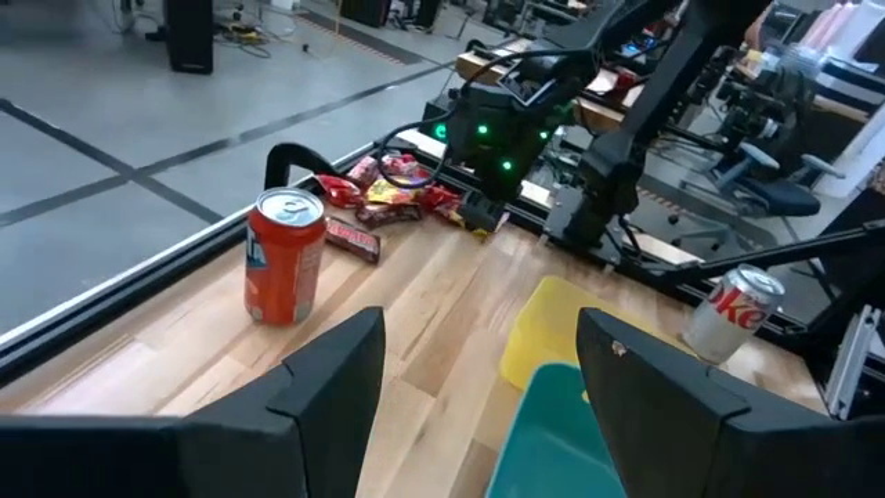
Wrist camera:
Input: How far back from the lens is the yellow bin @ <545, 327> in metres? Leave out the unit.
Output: 0.481
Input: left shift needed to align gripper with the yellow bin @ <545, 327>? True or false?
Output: False.
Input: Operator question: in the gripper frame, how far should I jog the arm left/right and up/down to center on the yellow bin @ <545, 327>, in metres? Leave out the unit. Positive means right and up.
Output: 0.096, -0.184
